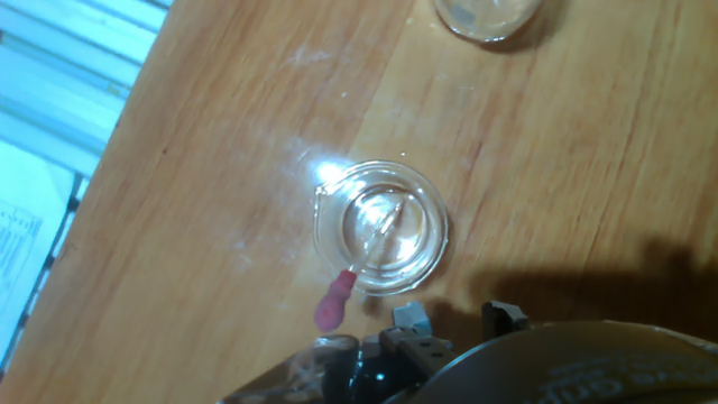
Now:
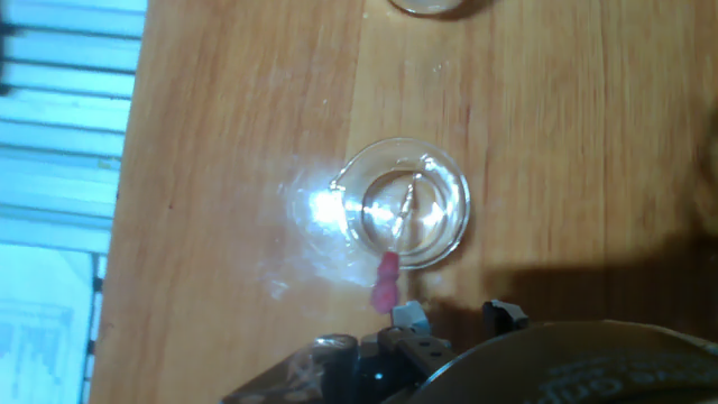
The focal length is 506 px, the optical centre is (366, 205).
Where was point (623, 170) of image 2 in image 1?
[612, 250]
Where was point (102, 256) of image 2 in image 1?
[85, 178]
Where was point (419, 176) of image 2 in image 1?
[411, 197]
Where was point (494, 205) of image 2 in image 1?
[476, 246]
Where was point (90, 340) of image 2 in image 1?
[50, 256]
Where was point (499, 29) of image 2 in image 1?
[536, 75]
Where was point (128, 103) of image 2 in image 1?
[153, 36]
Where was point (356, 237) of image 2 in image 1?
[331, 238]
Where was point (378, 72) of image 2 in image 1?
[404, 81]
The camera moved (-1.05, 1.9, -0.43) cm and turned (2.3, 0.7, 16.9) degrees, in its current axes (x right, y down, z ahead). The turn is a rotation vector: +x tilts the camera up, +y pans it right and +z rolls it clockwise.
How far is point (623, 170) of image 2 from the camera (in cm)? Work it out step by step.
Same point in image 1: (612, 250)
Lens distortion: small
Without the rotation = (612, 250) rotated by (-2.3, -0.7, -16.9) degrees = (610, 198)
Shift in y = 198 - 170 = 28 px
Pixels from centre = 198 - 205 = -7 px
Depth = (focal length * move down - pixels from centre * move ahead) / shift = (506 * 1.9 - (-7) * (-0.43)) / 28 = (961.4 - 3.01) / 28 = 958.39 / 28 = 34.2 cm
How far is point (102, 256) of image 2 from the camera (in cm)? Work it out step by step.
Same point in image 1: (85, 178)
Lens distortion: small
Without the rotation = (85, 178) rotated by (-2.3, -0.7, -16.9) degrees = (84, 282)
Shift in y = 282 - 256 = 26 px
Pixels from centre = 282 - 205 = 77 px
Depth = (focal length * move down - pixels from centre * move ahead) / shift = (506 * 1.9 - 77 * (-0.43)) / 26 = (961.4 - (-33.11)) / 26 = 994.51 / 26 = 38.3 cm
